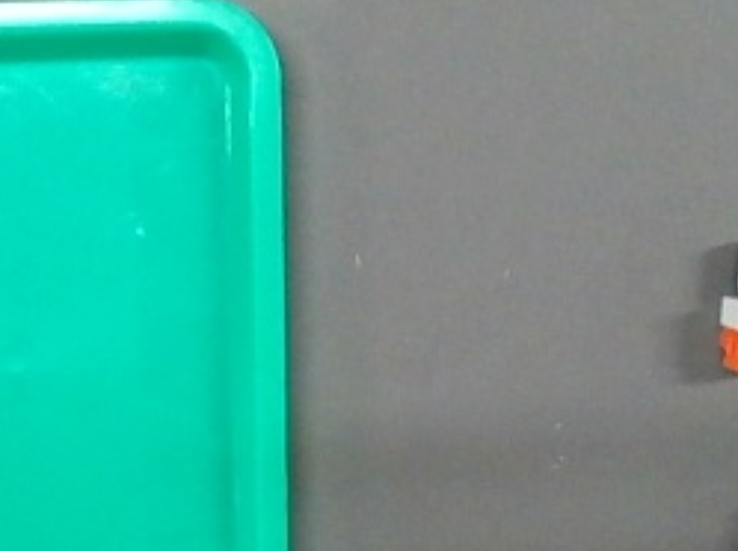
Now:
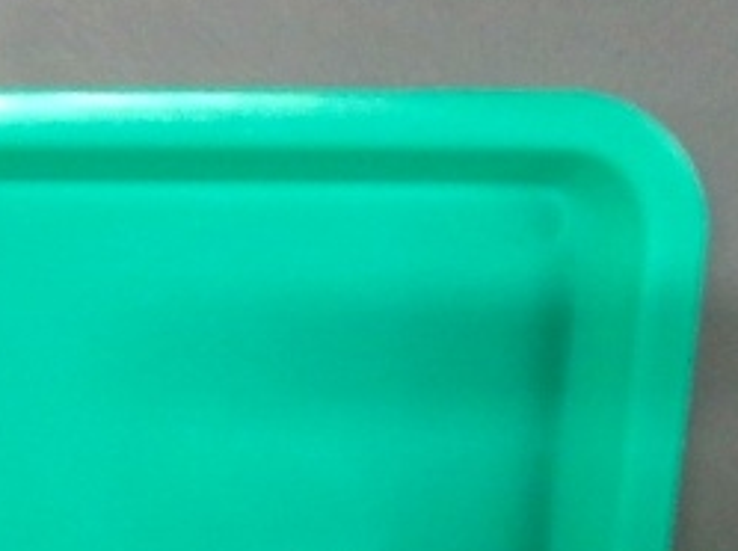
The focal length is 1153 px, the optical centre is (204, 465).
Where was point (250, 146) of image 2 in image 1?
[25, 36]
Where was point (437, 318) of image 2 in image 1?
[149, 141]
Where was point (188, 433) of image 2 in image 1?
[6, 221]
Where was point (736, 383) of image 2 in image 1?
[329, 173]
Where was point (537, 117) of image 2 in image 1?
[183, 11]
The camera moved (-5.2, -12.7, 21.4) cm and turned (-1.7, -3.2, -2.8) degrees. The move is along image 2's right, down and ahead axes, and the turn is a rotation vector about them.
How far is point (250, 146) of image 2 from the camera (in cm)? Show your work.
In image 1: (25, 36)
Lens distortion: small
Without the rotation = (25, 36) rotated by (1.7, 3.2, 2.8) degrees = (111, -7)
Disparity in y = -7 - 146 = -153 px
Pixels from centre = -7 - 465 = -472 px
Depth = (focal length * move down - pixels from centre * move ahead) / disparity = (1153 * (-12.7) - (-472) * 21.4) / (-153) = (-14643.1 - (-10100.8)) / (-153) = -4542.3 / (-153) = 29.7 cm
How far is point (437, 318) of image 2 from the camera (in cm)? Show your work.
In image 1: (149, 141)
Lens distortion: small
Without the rotation = (149, 141) rotated by (1.7, 3.2, 2.8) degrees = (230, 103)
Disparity in y = 103 - 318 = -215 px
Pixels from centre = 103 - 465 = -362 px
Depth = (focal length * move down - pixels from centre * move ahead) / disparity = (1153 * (-12.7) - (-362) * 21.4) / (-215) = (-14643.1 - (-7746.8)) / (-215) = -6896.3 / (-215) = 32.1 cm
